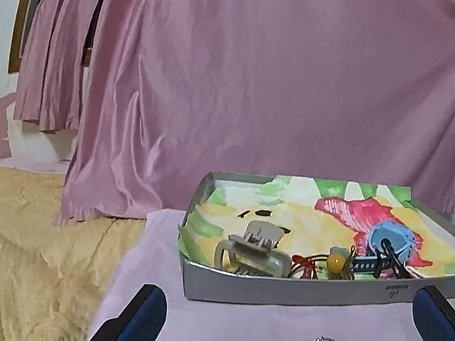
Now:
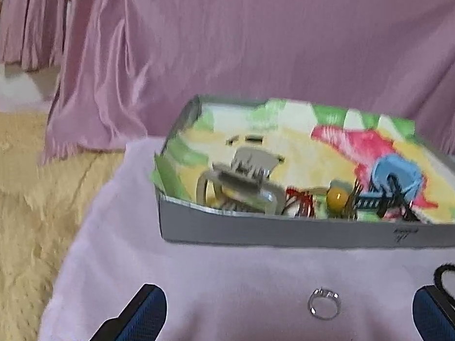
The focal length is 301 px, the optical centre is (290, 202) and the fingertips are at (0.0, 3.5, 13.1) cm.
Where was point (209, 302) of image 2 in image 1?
out of view
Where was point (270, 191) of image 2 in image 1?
[277, 258]
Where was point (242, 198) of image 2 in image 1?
[254, 264]
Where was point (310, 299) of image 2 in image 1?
out of view
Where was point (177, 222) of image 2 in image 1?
[198, 283]
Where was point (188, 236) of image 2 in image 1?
[208, 296]
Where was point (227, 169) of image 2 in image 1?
[240, 240]
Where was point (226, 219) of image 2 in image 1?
[240, 281]
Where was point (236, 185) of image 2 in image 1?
[248, 253]
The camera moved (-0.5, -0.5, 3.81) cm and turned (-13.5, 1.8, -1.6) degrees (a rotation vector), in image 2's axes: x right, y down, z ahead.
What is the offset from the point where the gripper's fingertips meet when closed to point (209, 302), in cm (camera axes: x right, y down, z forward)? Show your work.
In image 1: out of view, so can't triangulate
Estimated depth ≈ 16.5 cm
Right of the camera ≈ -4.8 cm
Down from the camera ≈ 5.9 cm
Offset = (right, down, depth) − fingertips = (-4.8, 5.9, 16.5) − (0.0, 3.5, 13.1) = (-4.8, 2.4, 3.4) cm
Would closing now pinch that exact spot? no
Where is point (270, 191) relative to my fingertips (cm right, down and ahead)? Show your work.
In image 1: (277, 258)
Lens distortion: small
With the camera's turn undone = (277, 258) rotated by (13.5, -1.8, 1.6) degrees = (267, 186)
Disparity in y = 186 − 191 = -5 px, too small to triangulate
Estimated depth ≈ 21.1 cm
Right of the camera = (x − centre x) × depth ÷ focal length = (270 − 290) × 21.1 ÷ 301 = -1.4 cm
Down from the camera = (y − centre y) × depth ÷ focal length = (191 − 202) × 21.1 ÷ 301 = -0.8 cm
Offset = (right, down, depth) − fingertips = (-1.4, -0.8, 21.1) − (0.0, 3.5, 13.1) = (-1.4, -4.3, 8.0) cm
Would closing now pinch that exact spot? no
